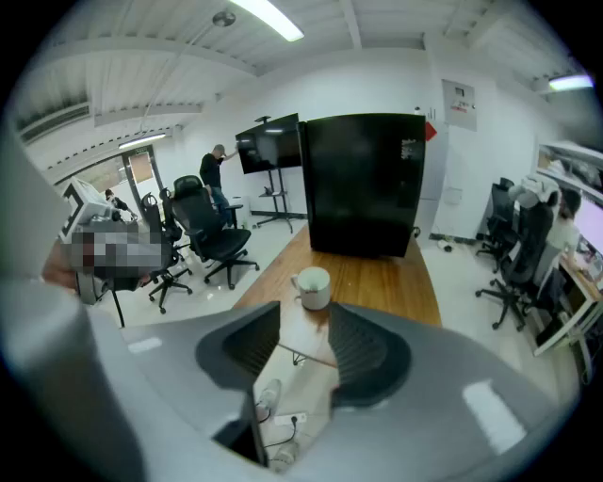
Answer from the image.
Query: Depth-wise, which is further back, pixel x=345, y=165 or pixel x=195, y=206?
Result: pixel x=195, y=206
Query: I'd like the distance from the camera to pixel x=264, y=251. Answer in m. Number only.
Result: 1.93
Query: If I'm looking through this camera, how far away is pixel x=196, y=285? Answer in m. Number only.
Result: 1.45
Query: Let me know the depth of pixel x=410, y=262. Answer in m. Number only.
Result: 0.47
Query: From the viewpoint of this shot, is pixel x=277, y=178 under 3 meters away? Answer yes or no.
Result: yes
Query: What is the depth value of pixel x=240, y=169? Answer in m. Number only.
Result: 2.66
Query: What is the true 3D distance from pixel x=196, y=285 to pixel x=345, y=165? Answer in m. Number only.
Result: 1.96
